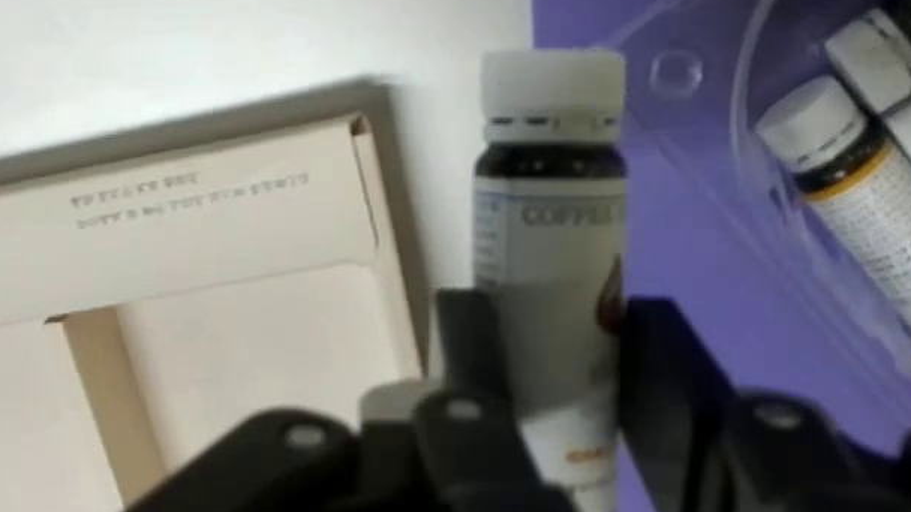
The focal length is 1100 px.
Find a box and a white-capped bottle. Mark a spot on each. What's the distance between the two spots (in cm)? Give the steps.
Box: at (44, 252), depth ≈ 28.6 cm
White-capped bottle: at (549, 249), depth ≈ 16.4 cm
Difference in the image plane ≈ 11.1 cm
Depth difference = 28.6 - 16.4 = 12.2 cm
Straight-line distance = √(difference in the image plane² + depth difference²) = √(11.1² + 12.2²) = 16.5 cm
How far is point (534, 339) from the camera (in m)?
0.167
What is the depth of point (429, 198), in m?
0.301
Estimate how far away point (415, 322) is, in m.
0.313
